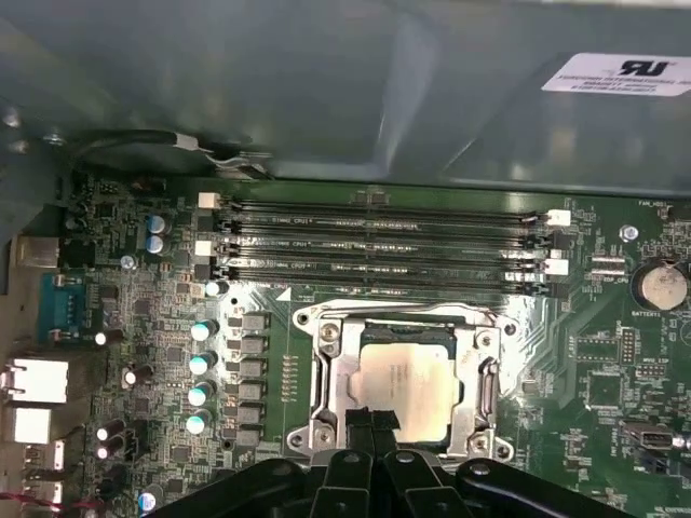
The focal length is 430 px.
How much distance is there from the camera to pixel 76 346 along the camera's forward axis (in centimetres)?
19.3

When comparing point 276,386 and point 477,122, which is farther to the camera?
point 276,386

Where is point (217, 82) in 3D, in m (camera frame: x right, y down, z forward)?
(-0.032, -0.046, 0.108)

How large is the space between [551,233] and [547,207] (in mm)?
21

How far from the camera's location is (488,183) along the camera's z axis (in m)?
0.194

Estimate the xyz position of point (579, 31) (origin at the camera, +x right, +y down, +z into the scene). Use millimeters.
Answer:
(40, -40, 72)

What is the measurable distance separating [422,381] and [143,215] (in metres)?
0.151

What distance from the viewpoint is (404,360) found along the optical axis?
19.1 cm

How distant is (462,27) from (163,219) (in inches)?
6.26

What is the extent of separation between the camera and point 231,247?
7.60 inches

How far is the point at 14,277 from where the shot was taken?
17.4 cm

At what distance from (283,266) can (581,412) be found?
0.155 m

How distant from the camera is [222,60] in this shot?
96 mm

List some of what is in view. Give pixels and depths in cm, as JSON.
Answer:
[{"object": "cpu", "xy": [405, 382], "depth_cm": 19.0}]

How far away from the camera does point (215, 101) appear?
0.397ft

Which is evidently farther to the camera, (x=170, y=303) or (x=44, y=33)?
(x=170, y=303)

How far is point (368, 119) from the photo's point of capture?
12.6cm

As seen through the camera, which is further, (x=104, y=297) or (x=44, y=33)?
(x=104, y=297)
